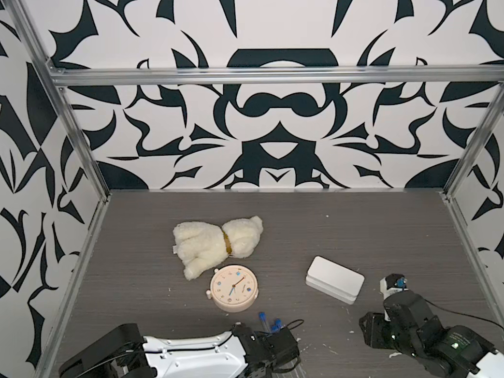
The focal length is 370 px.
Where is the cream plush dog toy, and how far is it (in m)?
(200, 246), 0.965 m
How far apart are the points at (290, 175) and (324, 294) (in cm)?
43.5
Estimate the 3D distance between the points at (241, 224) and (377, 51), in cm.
56.2
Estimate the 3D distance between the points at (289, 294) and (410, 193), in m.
0.59
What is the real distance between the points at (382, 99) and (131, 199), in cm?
84.1
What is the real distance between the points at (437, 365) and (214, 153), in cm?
85.1
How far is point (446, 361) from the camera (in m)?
0.55
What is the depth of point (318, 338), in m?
0.91
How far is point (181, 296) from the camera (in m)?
0.98
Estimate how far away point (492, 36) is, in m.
0.89
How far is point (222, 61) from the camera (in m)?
0.94
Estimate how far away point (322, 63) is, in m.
0.95
